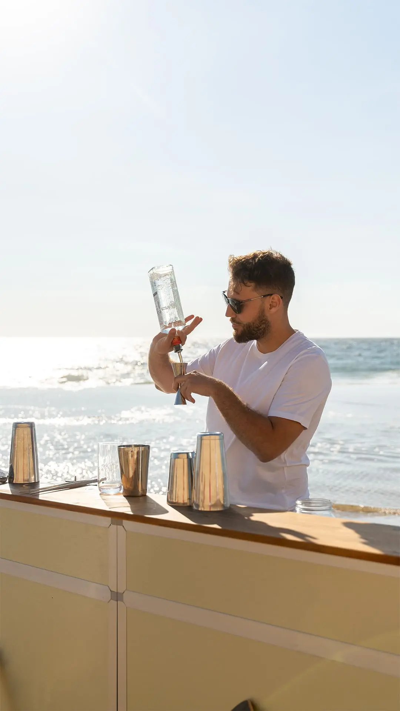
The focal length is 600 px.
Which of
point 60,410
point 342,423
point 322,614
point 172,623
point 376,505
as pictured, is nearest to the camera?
point 322,614

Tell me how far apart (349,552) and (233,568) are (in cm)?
31

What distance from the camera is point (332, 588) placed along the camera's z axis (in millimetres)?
1271

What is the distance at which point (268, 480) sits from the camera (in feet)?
7.16

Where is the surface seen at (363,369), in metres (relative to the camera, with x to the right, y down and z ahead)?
(5.33, 0.47, 19.61)

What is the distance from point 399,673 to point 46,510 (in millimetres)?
1126

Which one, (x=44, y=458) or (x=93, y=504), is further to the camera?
(x=44, y=458)

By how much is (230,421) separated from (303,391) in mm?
282

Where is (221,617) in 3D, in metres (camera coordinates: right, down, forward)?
(0.05, 0.63, 1.44)

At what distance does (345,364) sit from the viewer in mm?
20250

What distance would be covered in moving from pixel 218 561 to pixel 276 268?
122 cm

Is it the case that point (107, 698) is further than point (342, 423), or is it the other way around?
point (342, 423)

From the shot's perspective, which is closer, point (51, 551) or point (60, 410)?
point (51, 551)

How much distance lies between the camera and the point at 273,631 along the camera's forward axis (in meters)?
1.35

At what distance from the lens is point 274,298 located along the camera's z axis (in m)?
2.30

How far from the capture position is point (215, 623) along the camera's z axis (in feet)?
4.77

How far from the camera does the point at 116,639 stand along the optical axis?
1661mm

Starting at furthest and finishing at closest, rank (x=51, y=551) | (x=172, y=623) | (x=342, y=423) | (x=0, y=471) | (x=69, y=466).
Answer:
1. (x=342, y=423)
2. (x=69, y=466)
3. (x=0, y=471)
4. (x=51, y=551)
5. (x=172, y=623)

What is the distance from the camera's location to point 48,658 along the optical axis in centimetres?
186

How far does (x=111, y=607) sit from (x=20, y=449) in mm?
720

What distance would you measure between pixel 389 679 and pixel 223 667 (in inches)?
16.3

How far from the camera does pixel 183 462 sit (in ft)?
5.65

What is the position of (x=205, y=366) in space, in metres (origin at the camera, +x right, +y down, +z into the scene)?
(0.02, 0.05, 2.62)
